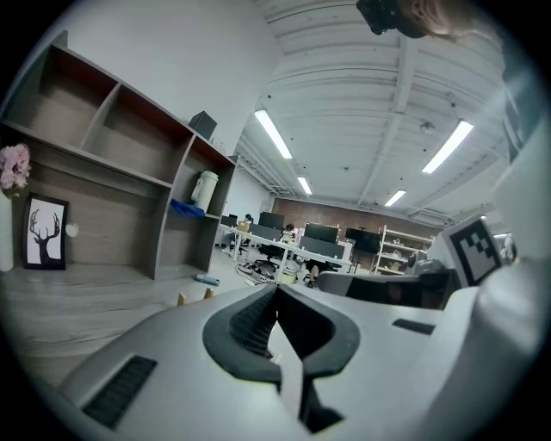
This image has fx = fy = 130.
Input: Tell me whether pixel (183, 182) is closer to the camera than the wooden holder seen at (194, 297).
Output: Nope
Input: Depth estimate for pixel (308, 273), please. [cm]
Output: About 319.9 centimetres
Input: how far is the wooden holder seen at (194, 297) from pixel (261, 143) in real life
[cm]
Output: About 314.1 centimetres
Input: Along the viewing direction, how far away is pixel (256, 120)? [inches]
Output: About 76.4 inches
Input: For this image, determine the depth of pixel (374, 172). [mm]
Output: About 2337 millimetres
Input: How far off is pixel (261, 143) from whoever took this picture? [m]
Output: About 2.735 metres
